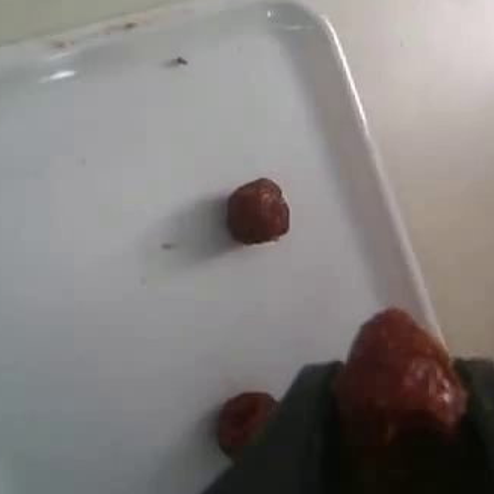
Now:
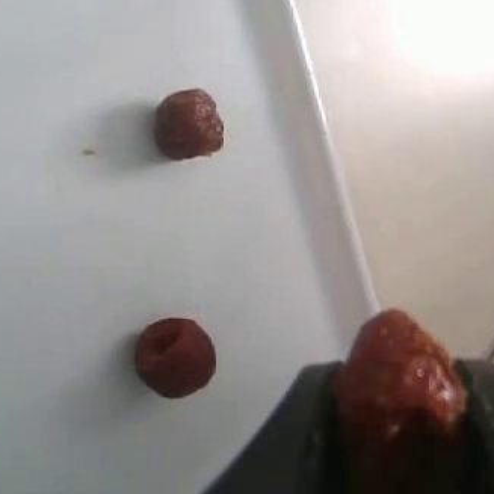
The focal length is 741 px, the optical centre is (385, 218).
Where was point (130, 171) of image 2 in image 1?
[206, 260]
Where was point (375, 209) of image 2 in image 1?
[444, 267]
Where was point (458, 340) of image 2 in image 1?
out of view
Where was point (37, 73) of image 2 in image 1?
[119, 182]
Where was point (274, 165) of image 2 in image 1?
[340, 237]
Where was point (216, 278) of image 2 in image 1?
[290, 351]
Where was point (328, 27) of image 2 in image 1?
[388, 99]
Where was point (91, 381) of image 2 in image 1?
[179, 457]
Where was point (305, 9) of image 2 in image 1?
[365, 85]
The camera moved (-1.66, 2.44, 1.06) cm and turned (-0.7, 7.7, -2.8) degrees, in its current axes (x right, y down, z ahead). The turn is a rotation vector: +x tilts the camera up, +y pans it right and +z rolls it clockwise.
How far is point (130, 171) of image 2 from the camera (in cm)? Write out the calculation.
Match in image 1: (206, 260)
Lens distortion: small
Corrected for the turn = (206, 260) rotated by (0.7, -7.7, 2.8) degrees = (95, 241)
Disparity in y = 241 - 171 = 70 px
Pixels from centre = 241 - 218 = 23 px
Depth = (focal length * move down - pixels from centre * move ahead) / disparity = (741 * 2.44 - 23 * 1.06) / 70 = (1808.04 - 24.38) / 70 = 1783.66 / 70 = 25.5 cm
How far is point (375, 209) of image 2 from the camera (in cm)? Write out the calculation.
Match in image 1: (444, 267)
Lens distortion: small
Corrected for the turn = (444, 267) rotated by (0.7, -7.7, 2.8) degrees = (342, 258)
Disparity in y = 258 - 209 = 49 px
Pixels from centre = 258 - 218 = 40 px
Depth = (focal length * move down - pixels from centre * move ahead) / disparity = (741 * 2.44 - 40 * 1.06) / 49 = (1808.04 - 42.4) / 49 = 1765.64 / 49 = 36.0 cm
